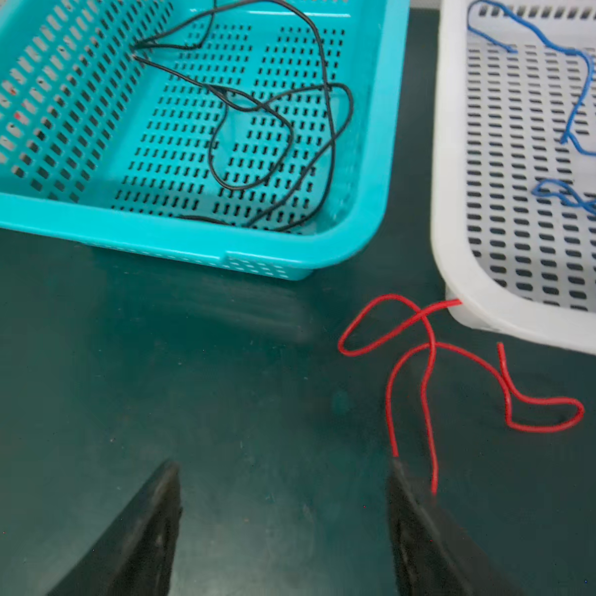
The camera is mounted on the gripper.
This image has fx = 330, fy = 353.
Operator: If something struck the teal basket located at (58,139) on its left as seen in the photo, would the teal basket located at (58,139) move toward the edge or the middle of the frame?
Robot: the middle
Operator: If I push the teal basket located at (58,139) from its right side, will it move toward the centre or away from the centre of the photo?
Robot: away from the centre
